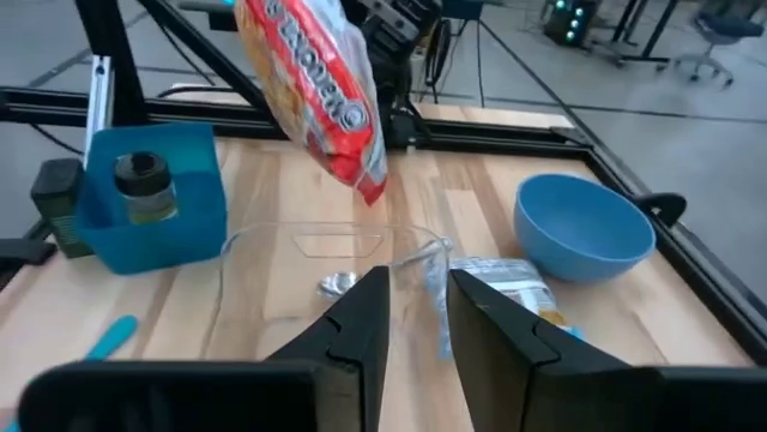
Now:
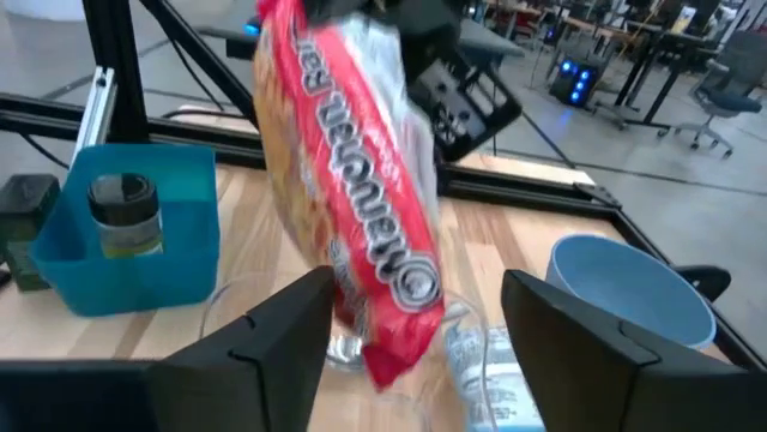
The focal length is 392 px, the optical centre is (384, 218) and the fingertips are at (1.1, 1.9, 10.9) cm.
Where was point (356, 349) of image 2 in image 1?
[350, 283]
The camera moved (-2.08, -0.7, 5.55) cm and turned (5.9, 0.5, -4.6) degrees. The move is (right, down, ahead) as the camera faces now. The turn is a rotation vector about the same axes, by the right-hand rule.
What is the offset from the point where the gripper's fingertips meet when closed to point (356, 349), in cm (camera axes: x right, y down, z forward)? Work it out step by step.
In image 1: (350, 283)
Lens distortion: small
Corrected for the turn = (350, 283) rotated by (-5.9, -0.5, 4.6) degrees = (339, 322)
Parallax in y = 322 − 349 = -27 px
Pixels from centre = 322 − 218 = 104 px
Depth = (focal length × move down − pixels from centre × move ahead) ÷ parallax = (392 × (-0.7) − 104 × 5.55) ÷ (-27) = (-274.4 − 577.2) ÷ (-27) = -851.6 ÷ (-27) = 31.5 cm
Right of the camera = (x − centre x) × depth ÷ focal length = (356 − 384) × 31.5 ÷ 392 = -2.2 cm
Down from the camera = (y − centre y) × depth ÷ focal length = (349 − 218) × 31.5 ÷ 392 = 10.5 cm
From the fingertips = (right, down, depth) − fingertips = (-2.2, 10.5, 31.5) − (1.1, 1.9, 10.9) = (-3.3, 8.6, 20.6) cm
Between the fingers? no
